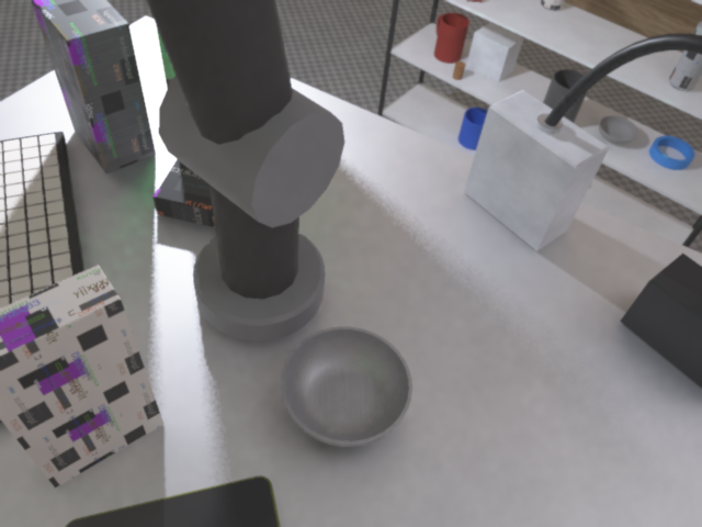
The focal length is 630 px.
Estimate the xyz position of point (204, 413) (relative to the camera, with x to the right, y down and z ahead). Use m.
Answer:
(-0.127, 0.130, 0.541)

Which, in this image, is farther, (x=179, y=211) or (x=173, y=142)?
(x=179, y=211)

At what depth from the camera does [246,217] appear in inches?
19.57

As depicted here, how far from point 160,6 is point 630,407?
0.511 m

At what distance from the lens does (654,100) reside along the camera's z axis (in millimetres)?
2341

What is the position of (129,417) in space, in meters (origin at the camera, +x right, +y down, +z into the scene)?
(-0.174, 0.121, 0.491)

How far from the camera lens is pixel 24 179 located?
2.240 feet

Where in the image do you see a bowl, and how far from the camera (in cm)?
(346, 387), 56.4 cm

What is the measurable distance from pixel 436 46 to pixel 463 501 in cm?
138.1

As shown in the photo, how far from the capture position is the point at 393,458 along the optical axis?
1.735ft

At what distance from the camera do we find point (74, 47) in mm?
596

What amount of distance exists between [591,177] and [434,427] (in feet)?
1.008

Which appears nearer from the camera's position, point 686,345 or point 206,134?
point 206,134

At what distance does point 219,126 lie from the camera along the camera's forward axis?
1.377 ft

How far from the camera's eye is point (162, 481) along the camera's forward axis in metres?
0.502

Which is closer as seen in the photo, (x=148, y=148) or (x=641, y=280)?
(x=641, y=280)

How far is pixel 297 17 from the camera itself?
2520 millimetres

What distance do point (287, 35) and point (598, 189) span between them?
136.0cm

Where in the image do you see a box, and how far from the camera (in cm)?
(98, 79), 63.3 cm
